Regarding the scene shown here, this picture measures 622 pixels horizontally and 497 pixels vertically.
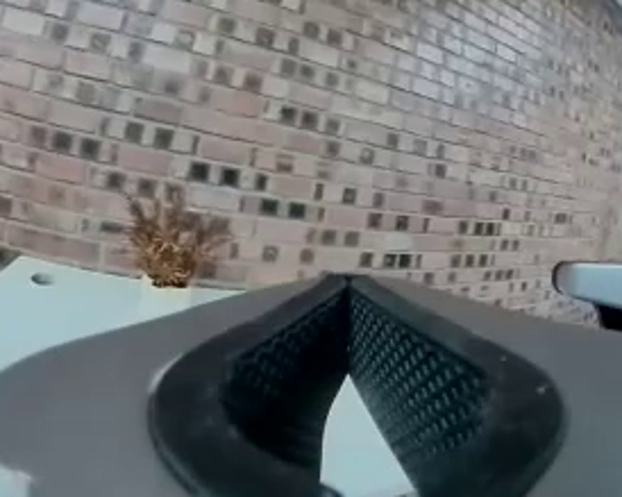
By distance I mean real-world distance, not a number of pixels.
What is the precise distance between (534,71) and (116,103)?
1471 millimetres

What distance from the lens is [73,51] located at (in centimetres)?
61.3

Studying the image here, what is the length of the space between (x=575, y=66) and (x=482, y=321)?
71.25 inches

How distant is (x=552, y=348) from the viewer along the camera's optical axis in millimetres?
73

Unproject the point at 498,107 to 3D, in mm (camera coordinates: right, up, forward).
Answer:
(684, 469, 1060)

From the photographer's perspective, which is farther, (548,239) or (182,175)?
(548,239)

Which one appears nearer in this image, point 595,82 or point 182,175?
point 182,175

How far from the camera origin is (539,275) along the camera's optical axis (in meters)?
1.41

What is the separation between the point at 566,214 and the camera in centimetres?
138.9

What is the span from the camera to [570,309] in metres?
1.62

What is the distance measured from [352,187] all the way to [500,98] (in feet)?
2.23

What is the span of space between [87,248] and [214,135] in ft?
1.34

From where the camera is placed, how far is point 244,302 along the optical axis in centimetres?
10.5

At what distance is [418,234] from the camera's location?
1.08 metres

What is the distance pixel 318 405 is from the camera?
0.368ft

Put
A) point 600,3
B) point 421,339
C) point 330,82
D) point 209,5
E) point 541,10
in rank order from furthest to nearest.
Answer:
point 600,3, point 541,10, point 330,82, point 209,5, point 421,339

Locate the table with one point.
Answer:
[41, 307]

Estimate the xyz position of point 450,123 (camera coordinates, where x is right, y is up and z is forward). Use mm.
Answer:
(455, 382, 1003)
